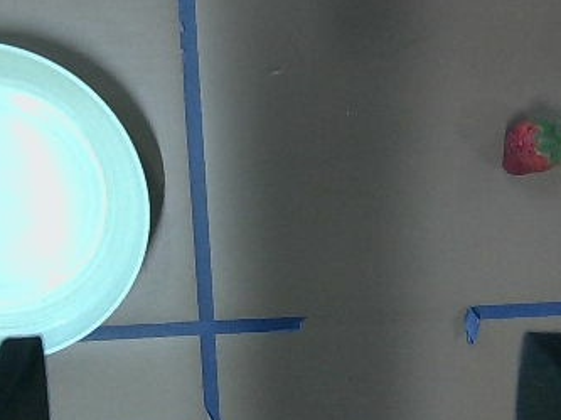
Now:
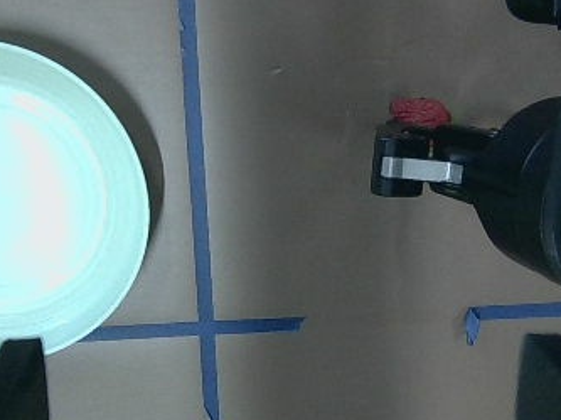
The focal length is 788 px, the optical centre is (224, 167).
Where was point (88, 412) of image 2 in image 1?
[88, 412]
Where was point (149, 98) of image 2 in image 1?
[149, 99]
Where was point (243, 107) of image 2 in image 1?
[243, 108]
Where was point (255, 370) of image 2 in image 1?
[254, 370]
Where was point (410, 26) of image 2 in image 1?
[409, 27]
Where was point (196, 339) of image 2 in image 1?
[196, 339]
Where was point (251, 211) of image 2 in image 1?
[251, 212]
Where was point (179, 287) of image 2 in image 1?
[179, 288]
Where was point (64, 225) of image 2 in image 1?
[65, 225]
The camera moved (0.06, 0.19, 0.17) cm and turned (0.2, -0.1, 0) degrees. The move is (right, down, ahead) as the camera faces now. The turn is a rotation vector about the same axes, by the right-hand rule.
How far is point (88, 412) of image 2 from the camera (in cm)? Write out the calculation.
Match in image 1: (88, 412)
Lens distortion: small
Without the rotation = (88, 412) rotated by (-0.2, 0.1, 0) degrees = (89, 415)
Disparity in y = 415 − 412 = 3 px, too small to triangulate
Estimated depth ≈ 52.4 cm
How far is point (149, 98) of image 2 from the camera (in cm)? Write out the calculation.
Match in image 1: (149, 99)
Lens distortion: small
Without the rotation = (149, 99) rotated by (-0.2, 0.1, 0) degrees = (150, 102)
Disparity in y = 102 − 98 = 4 px, too small to triangulate
Estimated depth ≈ 46.7 cm
